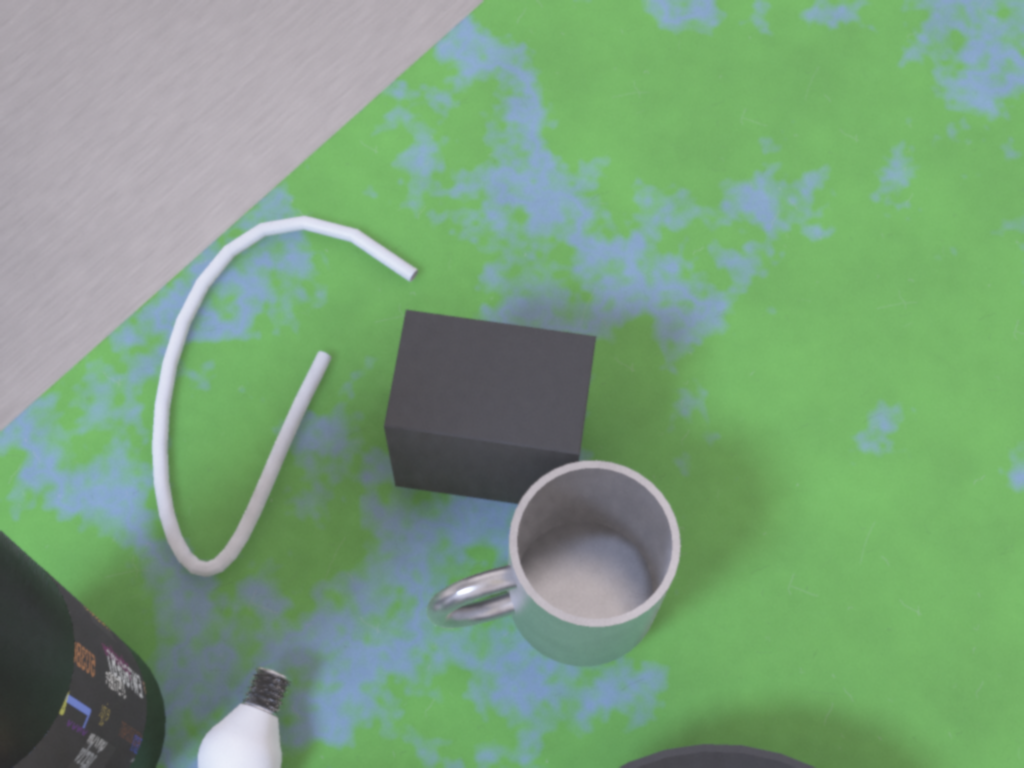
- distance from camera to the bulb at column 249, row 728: 63 centimetres
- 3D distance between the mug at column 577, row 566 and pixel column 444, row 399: 11 centimetres
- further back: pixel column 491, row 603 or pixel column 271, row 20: pixel column 271, row 20
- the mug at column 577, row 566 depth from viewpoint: 68 centimetres
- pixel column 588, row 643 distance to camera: 62 centimetres
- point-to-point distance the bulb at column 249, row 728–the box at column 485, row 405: 16 centimetres
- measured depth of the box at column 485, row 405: 62 centimetres
